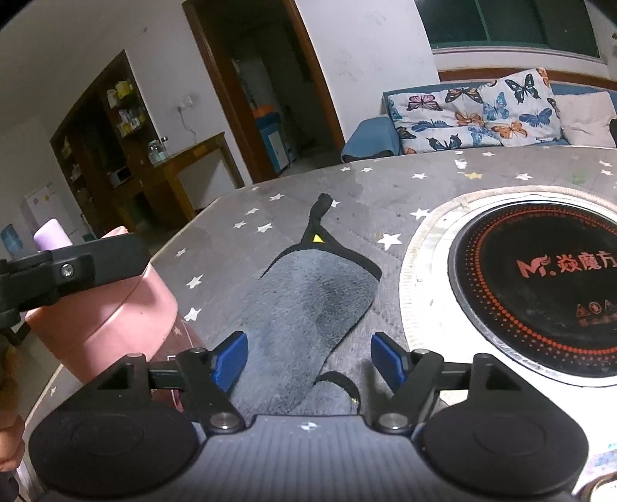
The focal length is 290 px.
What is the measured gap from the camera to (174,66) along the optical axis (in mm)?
1732

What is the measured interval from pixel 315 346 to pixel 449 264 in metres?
0.131

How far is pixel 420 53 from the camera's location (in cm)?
131.1

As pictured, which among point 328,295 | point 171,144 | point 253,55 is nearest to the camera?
point 328,295

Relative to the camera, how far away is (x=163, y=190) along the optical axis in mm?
2507

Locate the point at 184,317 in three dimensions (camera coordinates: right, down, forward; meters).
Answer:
(-0.126, 0.048, 0.270)

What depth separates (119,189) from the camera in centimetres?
174.8

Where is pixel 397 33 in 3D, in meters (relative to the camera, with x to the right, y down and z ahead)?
(0.546, -1.462, 1.265)

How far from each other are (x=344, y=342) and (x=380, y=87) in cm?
186.6

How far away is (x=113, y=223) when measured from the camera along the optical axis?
121.61 inches

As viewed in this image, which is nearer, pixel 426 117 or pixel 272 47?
pixel 426 117

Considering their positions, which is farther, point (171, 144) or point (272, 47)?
point (272, 47)

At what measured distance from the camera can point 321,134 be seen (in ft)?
11.806

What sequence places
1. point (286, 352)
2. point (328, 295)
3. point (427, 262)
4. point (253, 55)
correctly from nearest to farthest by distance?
point (286, 352) < point (328, 295) < point (427, 262) < point (253, 55)

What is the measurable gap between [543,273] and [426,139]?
1.408 m

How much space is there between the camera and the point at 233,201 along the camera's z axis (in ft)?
1.799

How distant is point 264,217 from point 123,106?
9.983 feet

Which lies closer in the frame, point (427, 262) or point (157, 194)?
point (427, 262)

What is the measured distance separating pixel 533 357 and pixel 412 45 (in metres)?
1.921

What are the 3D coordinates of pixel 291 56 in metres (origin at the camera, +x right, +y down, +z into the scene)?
(-0.237, -2.851, 3.079)

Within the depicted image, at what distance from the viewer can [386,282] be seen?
0.221 m

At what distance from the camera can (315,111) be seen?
3.433 meters

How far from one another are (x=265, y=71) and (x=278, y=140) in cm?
131.2
